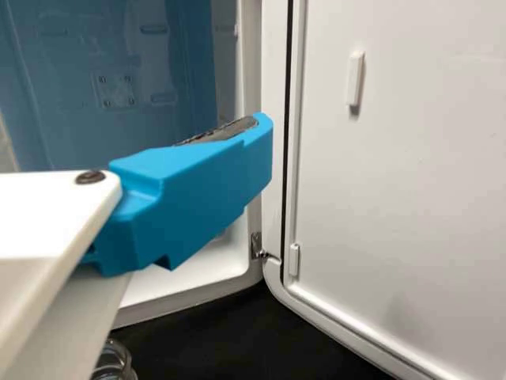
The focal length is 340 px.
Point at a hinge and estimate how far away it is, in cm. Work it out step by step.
Location: (257, 251)
Endpoints: (256, 231), (260, 258)
Apparent size = sqrt((260 - 256)^2 + (258 - 231)^2) = 27 px
Actual size ≈ 2.8 cm
Distance from the camera = focal length * actual size / apparent size = 340 * 2.8 / 27 = 35.3 cm
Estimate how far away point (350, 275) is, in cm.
29.9
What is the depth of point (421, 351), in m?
0.27
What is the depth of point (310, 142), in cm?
29.0
